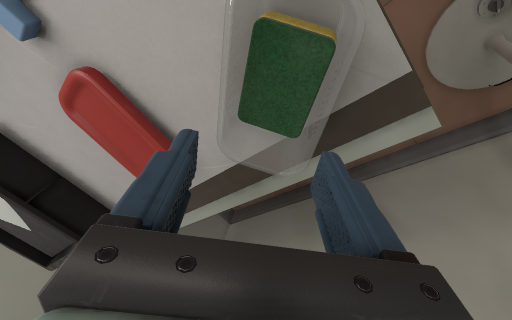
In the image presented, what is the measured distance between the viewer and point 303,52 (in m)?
0.19

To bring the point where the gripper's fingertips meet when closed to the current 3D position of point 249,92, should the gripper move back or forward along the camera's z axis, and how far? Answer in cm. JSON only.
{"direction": "forward", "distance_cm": 7.2}

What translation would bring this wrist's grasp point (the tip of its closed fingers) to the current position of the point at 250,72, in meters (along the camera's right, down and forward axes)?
(-0.006, -0.075, 0.059)

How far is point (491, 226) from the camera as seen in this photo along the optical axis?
682 millimetres

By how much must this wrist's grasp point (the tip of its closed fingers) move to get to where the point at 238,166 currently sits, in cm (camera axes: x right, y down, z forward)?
(-2.5, 0.8, 18.9)

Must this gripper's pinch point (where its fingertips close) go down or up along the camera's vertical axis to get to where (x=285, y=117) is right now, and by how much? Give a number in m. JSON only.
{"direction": "up", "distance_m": 0.040}

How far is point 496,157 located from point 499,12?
0.43 meters

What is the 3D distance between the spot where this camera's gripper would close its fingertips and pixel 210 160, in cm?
20.7

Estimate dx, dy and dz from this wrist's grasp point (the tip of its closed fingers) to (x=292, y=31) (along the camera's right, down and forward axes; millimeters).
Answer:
(26, -95, 30)

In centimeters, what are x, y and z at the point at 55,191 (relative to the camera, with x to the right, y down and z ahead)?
(-37.7, 5.9, 47.1)

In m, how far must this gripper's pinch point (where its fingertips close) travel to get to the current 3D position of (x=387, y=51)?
0.15

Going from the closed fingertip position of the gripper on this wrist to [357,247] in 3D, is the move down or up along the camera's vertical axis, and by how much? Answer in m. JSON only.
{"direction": "down", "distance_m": 0.031}

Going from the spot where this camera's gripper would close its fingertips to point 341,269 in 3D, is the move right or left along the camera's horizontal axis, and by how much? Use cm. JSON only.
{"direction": "right", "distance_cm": 2.1}

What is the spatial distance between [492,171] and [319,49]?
0.92 meters

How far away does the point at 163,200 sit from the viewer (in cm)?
8.9

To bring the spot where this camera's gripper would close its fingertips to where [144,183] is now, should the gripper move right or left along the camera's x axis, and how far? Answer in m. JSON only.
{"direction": "left", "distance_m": 0.043}

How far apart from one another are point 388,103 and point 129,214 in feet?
0.77

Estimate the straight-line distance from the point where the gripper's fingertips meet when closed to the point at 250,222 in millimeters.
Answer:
1413

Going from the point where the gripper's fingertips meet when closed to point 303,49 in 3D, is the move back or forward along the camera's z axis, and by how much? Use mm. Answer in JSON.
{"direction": "forward", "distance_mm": 36}

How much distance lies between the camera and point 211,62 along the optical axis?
25.5 cm
